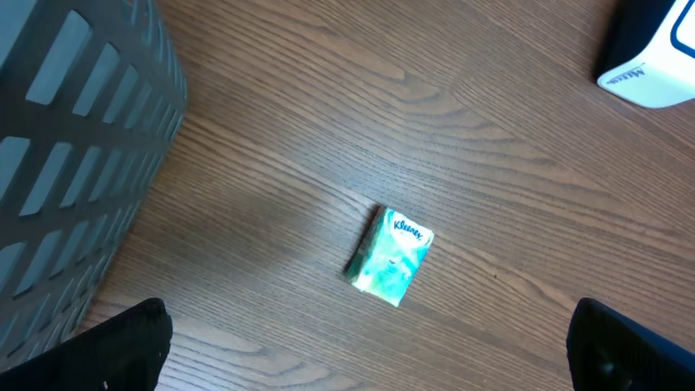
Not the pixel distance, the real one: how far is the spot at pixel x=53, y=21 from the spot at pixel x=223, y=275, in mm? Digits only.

246

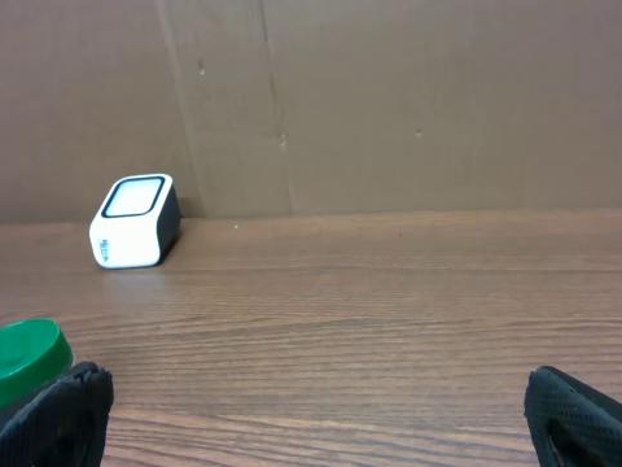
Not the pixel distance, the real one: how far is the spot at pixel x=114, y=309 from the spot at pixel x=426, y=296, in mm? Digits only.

343

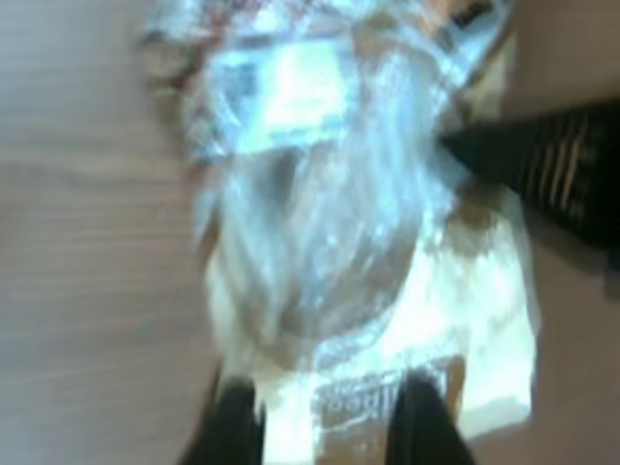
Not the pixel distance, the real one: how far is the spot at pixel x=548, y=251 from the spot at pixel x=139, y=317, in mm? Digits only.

259

